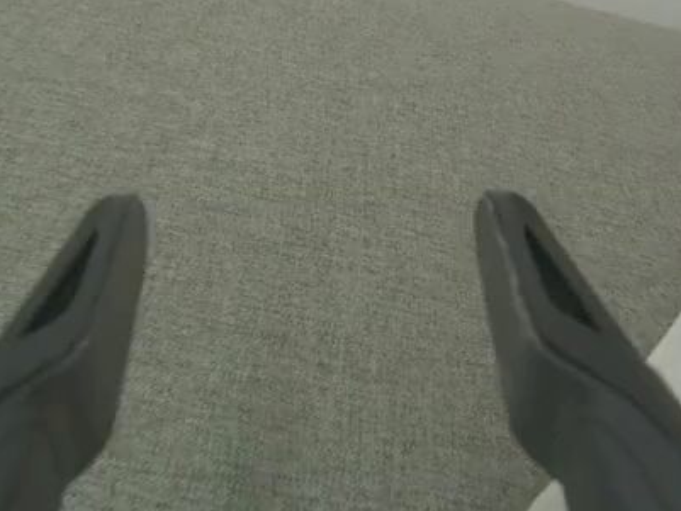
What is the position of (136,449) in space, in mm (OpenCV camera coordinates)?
(-40, 37, 175)

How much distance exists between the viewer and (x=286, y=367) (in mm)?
192

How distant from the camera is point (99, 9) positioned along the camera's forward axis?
0.28 meters

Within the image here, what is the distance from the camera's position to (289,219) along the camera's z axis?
0.728 ft

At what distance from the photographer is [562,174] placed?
0.853 ft

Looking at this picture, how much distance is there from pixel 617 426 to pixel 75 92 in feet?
0.67

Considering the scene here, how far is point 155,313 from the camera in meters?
0.19

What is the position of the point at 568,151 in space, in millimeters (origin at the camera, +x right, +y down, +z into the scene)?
(74, -33, 271)

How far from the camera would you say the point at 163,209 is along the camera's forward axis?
215mm

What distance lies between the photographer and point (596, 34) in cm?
34.9

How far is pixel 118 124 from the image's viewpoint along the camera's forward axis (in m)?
0.23

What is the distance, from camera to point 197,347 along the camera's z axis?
19.1 centimetres

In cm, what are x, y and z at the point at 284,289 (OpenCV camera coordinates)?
(-1.4, 0.8, 20.6)
